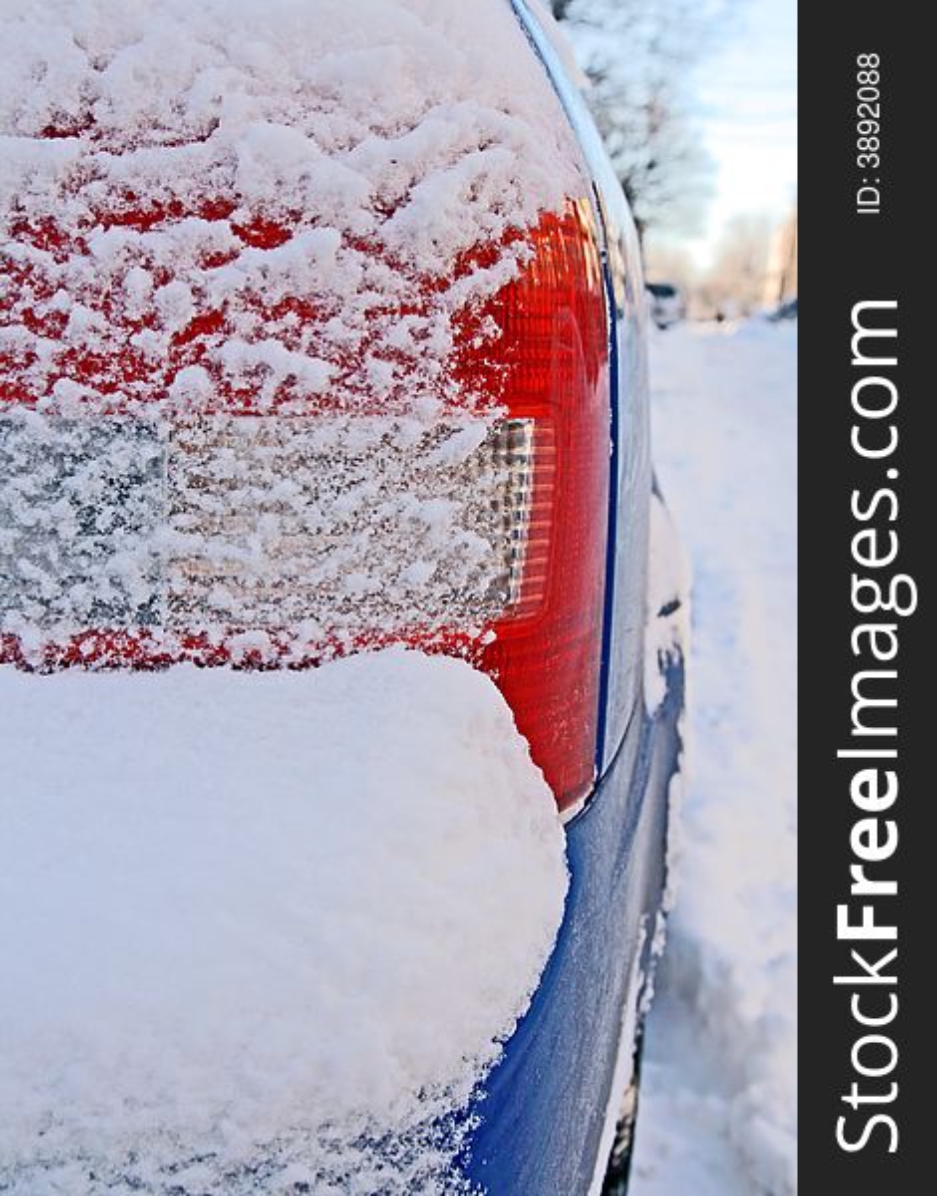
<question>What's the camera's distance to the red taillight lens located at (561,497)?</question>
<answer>Close to 831 mm.</answer>
